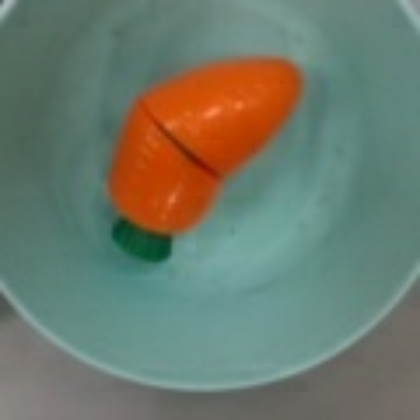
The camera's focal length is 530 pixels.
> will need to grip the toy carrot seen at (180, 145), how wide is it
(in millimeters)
about 33 mm
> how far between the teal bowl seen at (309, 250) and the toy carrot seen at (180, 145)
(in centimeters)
about 6.5 cm
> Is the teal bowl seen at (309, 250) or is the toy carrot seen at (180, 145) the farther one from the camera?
the teal bowl
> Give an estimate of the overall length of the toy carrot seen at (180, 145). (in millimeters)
about 60 mm
